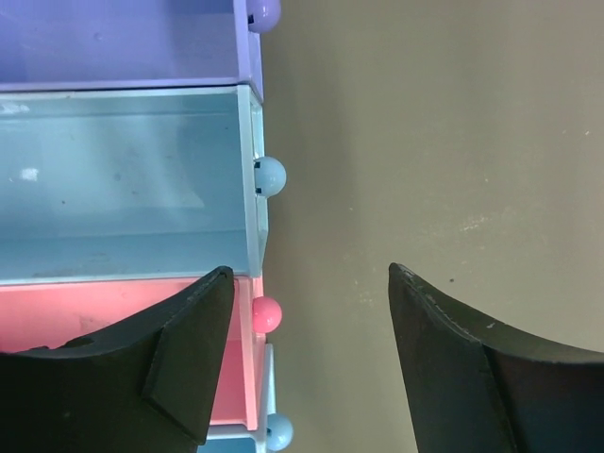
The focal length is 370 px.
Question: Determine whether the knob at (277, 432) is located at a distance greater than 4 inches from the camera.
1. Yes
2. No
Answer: 1. Yes

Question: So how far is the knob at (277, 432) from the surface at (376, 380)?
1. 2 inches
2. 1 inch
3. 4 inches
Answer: 3. 4 inches

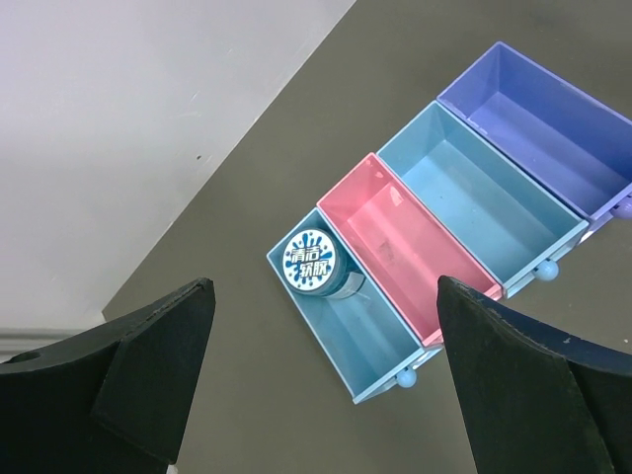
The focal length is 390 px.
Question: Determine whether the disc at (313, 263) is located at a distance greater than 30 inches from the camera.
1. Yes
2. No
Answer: 2. No

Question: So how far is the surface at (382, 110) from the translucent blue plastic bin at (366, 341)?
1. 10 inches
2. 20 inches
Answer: 1. 10 inches

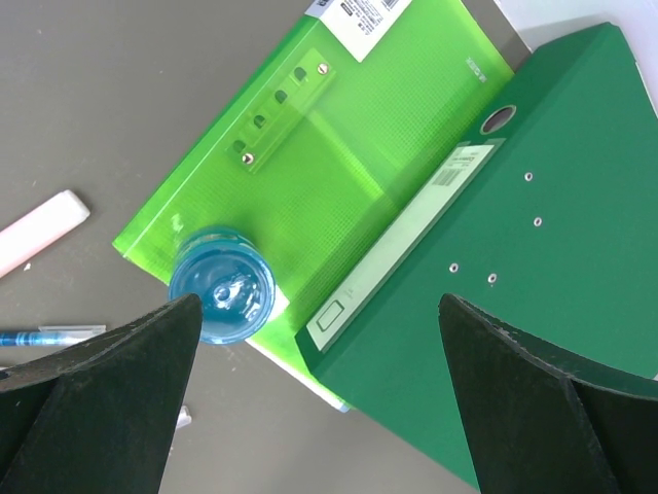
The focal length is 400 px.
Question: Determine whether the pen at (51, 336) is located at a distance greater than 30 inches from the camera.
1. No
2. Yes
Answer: 1. No

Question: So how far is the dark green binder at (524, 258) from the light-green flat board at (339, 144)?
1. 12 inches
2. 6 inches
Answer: 2. 6 inches

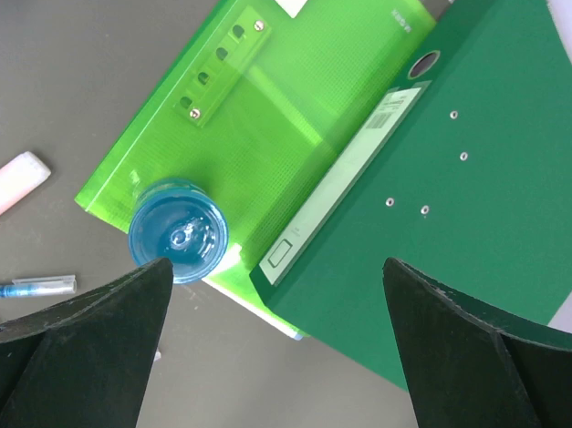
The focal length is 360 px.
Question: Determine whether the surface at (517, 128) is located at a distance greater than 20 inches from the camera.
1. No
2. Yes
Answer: 1. No

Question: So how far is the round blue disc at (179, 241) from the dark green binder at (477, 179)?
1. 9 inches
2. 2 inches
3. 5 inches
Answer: 1. 9 inches

